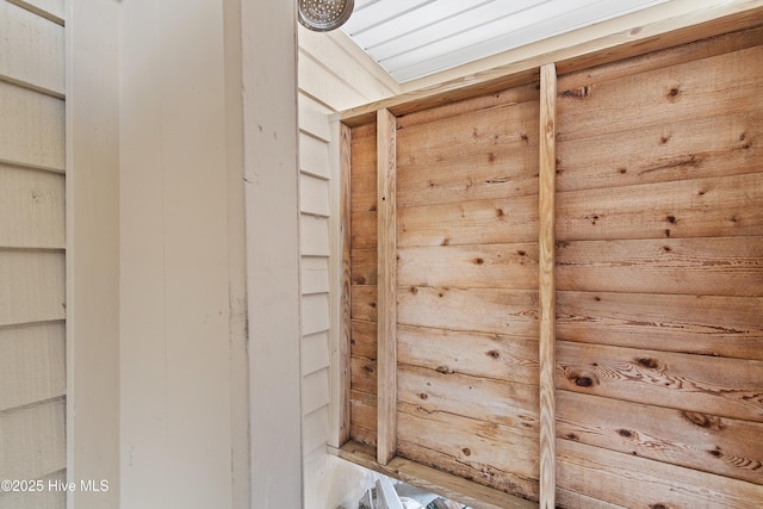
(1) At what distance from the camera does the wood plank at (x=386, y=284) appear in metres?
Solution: 1.64
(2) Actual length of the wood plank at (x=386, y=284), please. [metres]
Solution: 1.53
